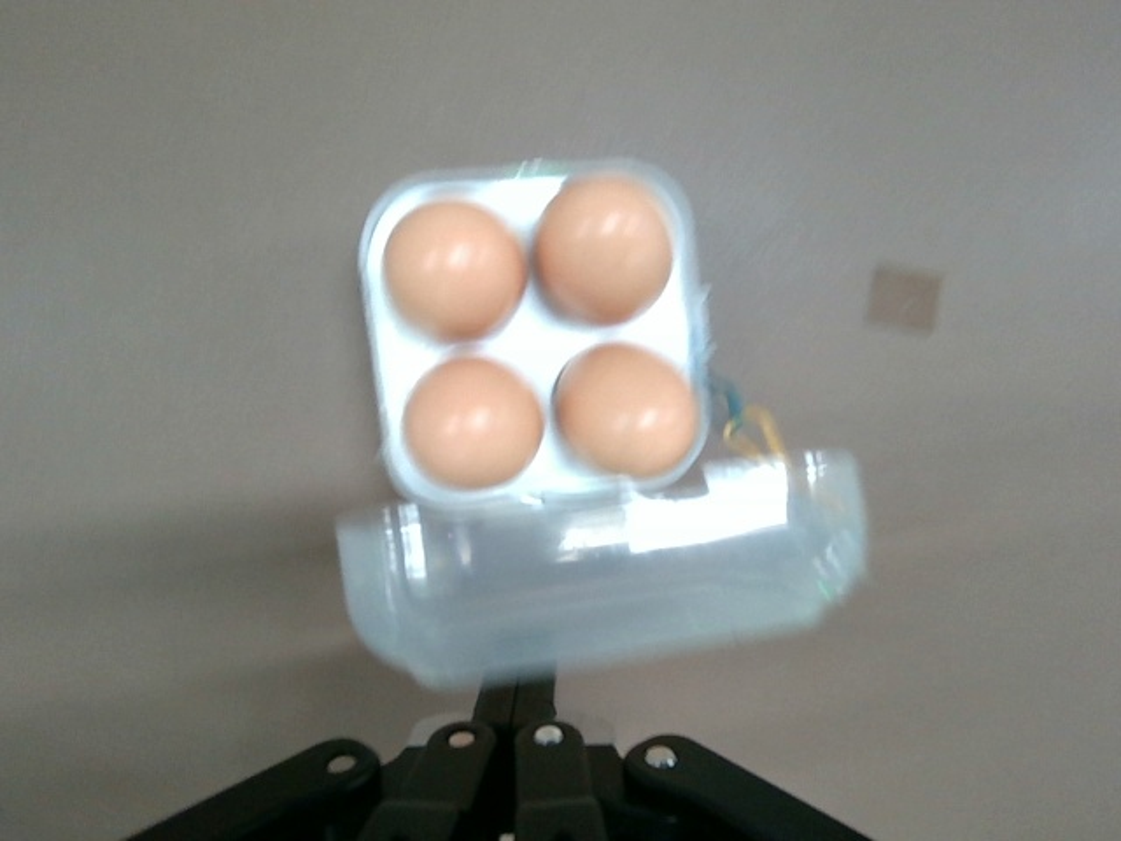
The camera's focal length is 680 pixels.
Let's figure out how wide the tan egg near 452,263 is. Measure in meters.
0.039 meters
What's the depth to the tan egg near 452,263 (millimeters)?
183 millimeters
